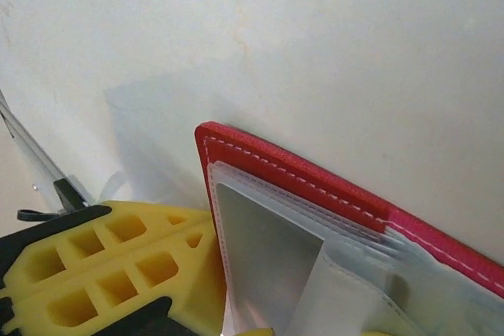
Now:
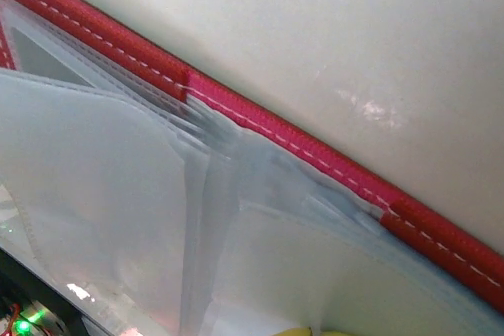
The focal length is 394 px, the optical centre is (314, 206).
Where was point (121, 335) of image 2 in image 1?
out of view
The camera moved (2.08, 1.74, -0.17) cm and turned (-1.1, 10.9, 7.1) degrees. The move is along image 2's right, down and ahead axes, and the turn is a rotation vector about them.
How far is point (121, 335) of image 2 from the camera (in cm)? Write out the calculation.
In image 1: out of view, so can't triangulate
Depth by eye ≈ 21.1 cm
